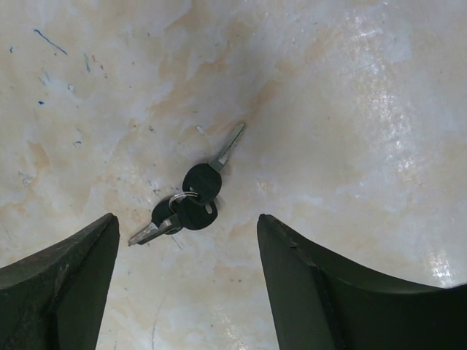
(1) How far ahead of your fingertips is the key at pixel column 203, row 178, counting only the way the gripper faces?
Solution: about 0.039 meters
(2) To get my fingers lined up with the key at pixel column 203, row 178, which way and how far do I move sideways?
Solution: right by 0.007 meters
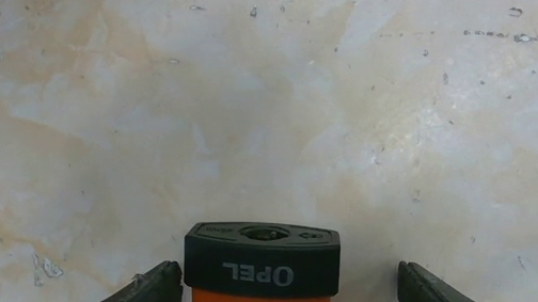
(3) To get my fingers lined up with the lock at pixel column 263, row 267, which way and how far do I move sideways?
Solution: left by 0.007 meters
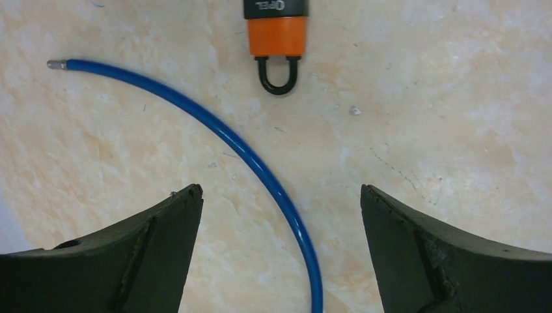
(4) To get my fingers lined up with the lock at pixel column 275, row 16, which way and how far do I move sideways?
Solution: left by 0.004 meters
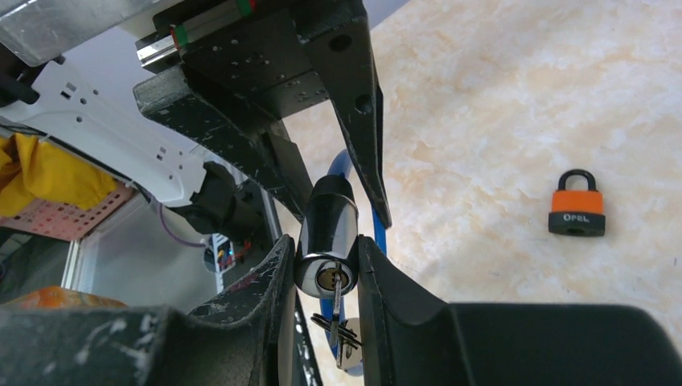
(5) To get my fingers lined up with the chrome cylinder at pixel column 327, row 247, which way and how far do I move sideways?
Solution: left by 0.001 meters
